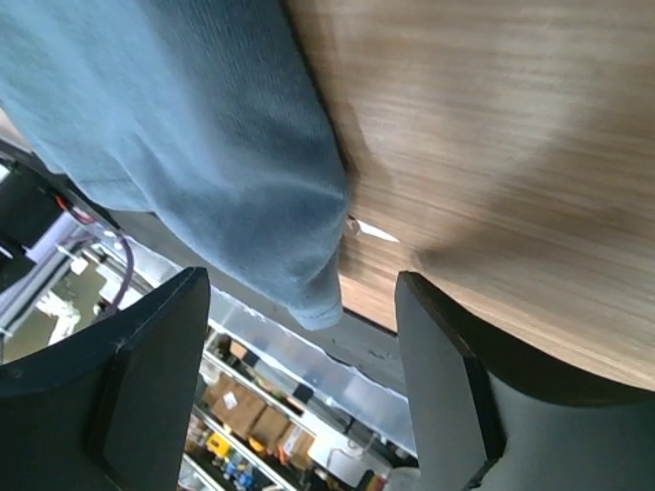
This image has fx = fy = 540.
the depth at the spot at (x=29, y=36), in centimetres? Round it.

13

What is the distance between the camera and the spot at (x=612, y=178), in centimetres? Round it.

8

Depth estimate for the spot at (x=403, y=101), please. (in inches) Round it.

4

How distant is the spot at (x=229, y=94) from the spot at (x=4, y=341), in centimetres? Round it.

87

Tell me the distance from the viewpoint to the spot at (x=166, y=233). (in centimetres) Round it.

37

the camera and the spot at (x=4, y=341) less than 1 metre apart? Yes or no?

Yes.

